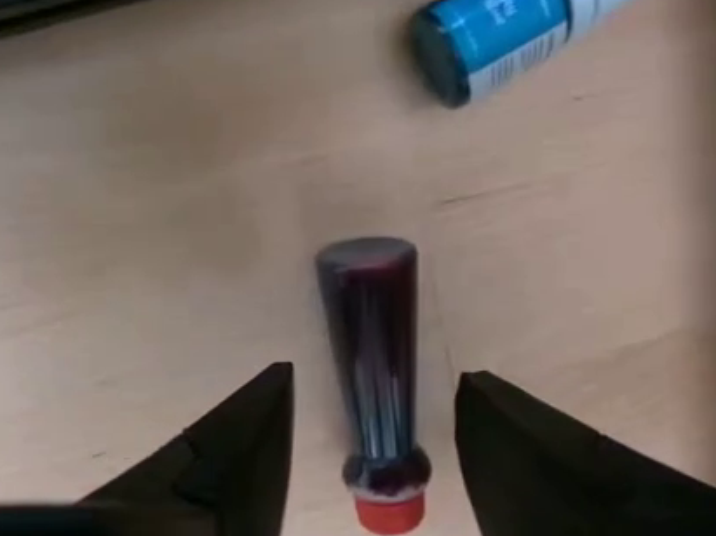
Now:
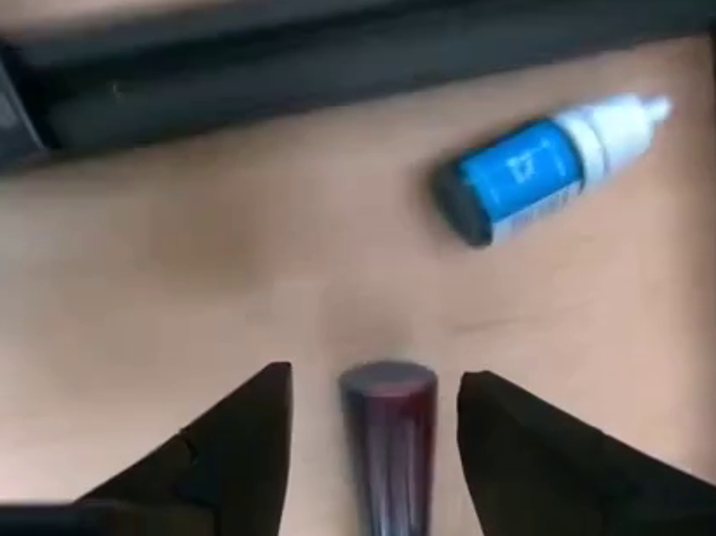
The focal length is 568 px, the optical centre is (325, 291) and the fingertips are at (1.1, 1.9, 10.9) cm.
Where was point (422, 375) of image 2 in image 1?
[400, 246]
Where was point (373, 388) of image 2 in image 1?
[350, 261]
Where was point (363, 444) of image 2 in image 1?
[346, 336]
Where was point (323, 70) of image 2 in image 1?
out of view
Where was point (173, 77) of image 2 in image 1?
out of view
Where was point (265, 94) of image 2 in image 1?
out of view
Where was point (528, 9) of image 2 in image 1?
out of view
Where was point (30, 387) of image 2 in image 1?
[3, 279]
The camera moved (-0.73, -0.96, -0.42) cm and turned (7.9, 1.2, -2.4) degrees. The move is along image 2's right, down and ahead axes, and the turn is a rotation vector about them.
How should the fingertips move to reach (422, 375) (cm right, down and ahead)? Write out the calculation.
In image 1: (400, 246)
Lens distortion: small
With the camera's turn undone = (400, 246) rotated by (-7.9, -1.2, 2.4) degrees = (388, 327)
Shift in y = 327 − 375 = -48 px
Pixels from centre = 327 − 291 = 36 px
Depth = (focal length × move down − pixels from centre × move ahead) / shift = (568 × (-0.96) − 36 × (-0.42)) / (-48) = (-545.28 − (-15.12)) / (-48) = -530.16 / (-48) = 11.0 cm
Right of the camera = (x − centre x) × depth / focal length = (422 − 325) × 11.0 / 568 = 1.9 cm
Down from the camera = (y − centre y) × depth / focal length = (375 − 291) × 11.0 / 568 = 1.6 cm
From the fingertips = (right, down, depth) − fingertips = (1.9, 1.6, 11.0) − (1.1, 1.9, 10.9) = (0.8, -0.3, 0.1) cm
Between the fingers? yes
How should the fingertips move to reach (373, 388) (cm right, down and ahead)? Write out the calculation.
In image 1: (350, 261)
Lens distortion: small
With the camera's turn undone = (350, 261) rotated by (-7.9, -1.2, 2.4) degrees = (338, 340)
Shift in y = 340 − 388 = -48 px
Pixels from centre = 340 − 291 = 49 px
Depth = (focal length × move down − pixels from centre × move ahead) / shift = (568 × (-0.96) − 49 × (-0.42)) / (-48) = (-545.28 − (-20.58)) / (-48) = -524.7 / (-48) = 10.9 cm
Right of the camera = (x − centre x) × depth / focal length = (373 − 325) × 10.9 / 568 = 0.9 cm
Down from the camera = (y − centre y) × depth / focal length = (388 − 291) × 10.9 / 568 = 1.9 cm
From the fingertips = (right, down, depth) − fingertips = (0.9, 1.9, 10.9) − (1.1, 1.9, 10.9) = (-0.2, 0.0, 0.0) cm
Between the fingers? yes
